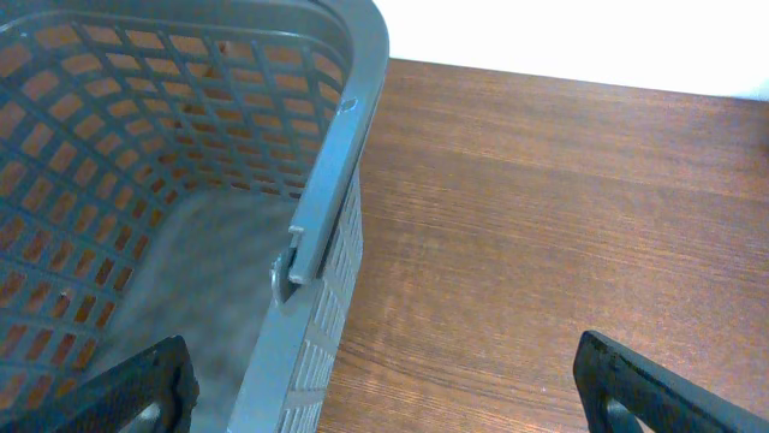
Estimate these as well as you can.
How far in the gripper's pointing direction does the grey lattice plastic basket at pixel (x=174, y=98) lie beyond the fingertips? 277mm
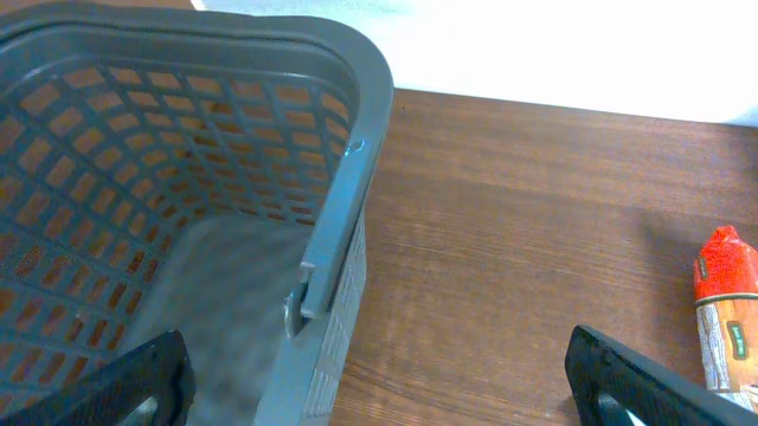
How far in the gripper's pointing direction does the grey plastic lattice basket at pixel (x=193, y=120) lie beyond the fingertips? 266mm
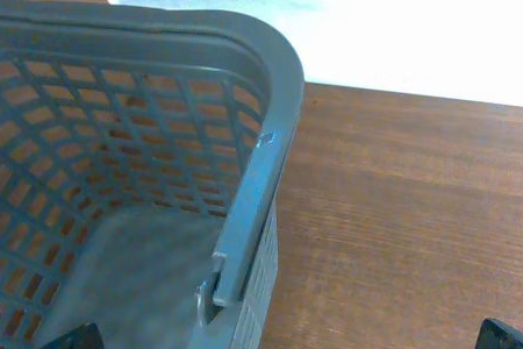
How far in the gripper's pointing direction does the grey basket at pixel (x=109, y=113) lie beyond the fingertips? 280mm
